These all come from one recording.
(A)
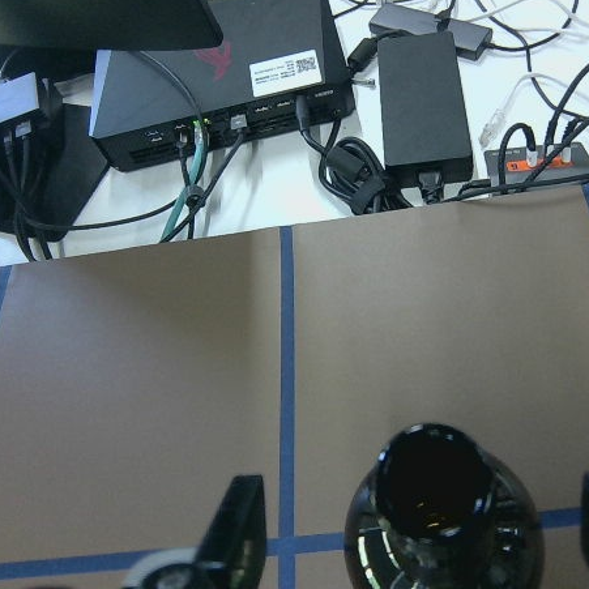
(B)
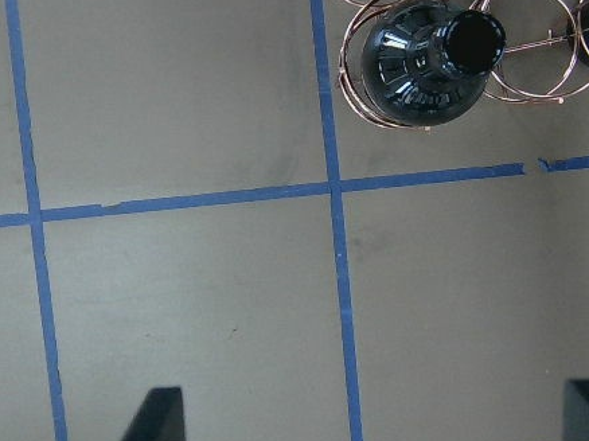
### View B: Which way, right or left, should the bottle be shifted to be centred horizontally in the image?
Left

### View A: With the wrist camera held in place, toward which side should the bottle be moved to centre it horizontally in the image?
Left

